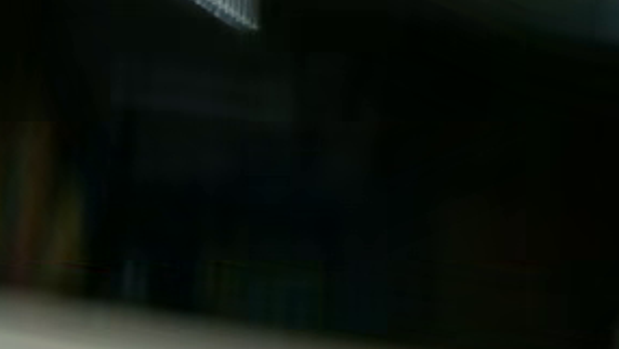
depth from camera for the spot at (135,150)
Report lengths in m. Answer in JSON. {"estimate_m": 2.33}
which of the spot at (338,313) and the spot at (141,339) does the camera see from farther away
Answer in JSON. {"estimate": "spot at (338,313)"}
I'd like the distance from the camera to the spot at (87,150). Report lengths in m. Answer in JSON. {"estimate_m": 2.31}
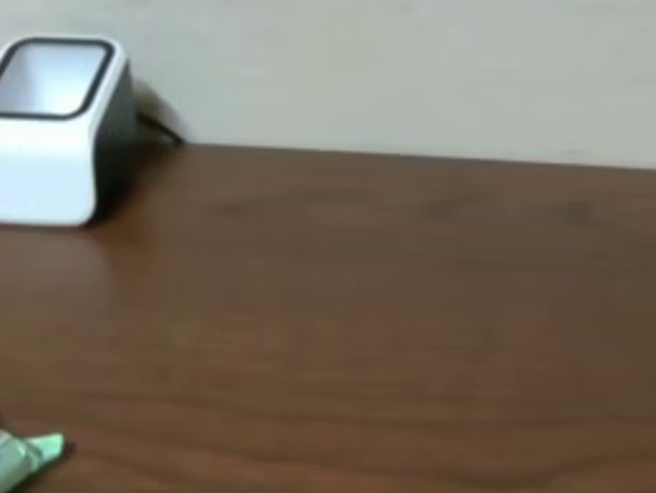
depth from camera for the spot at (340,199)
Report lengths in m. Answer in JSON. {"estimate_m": 0.54}
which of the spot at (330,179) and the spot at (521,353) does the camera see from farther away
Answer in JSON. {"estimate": "spot at (330,179)"}
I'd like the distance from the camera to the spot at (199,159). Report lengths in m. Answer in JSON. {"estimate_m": 0.60}
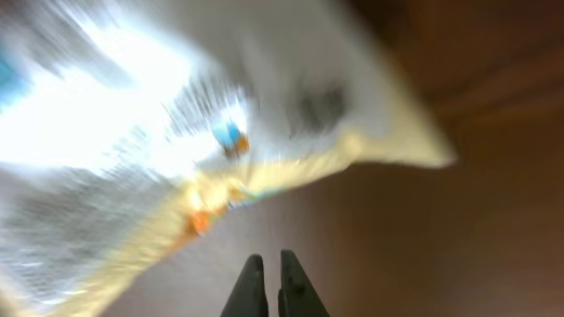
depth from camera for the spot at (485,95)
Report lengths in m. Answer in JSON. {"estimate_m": 0.20}
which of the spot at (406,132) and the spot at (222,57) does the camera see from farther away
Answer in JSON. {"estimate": "spot at (406,132)"}
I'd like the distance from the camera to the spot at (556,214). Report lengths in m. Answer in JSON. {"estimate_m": 0.25}
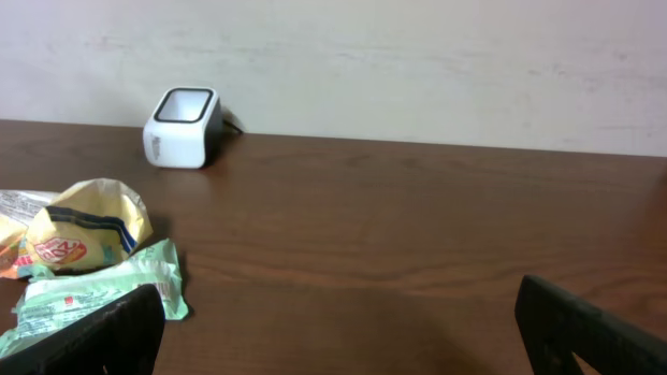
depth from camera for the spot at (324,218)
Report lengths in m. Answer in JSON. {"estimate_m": 0.41}
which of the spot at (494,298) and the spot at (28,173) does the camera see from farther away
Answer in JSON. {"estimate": "spot at (28,173)"}
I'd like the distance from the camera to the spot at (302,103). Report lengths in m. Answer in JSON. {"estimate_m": 0.58}
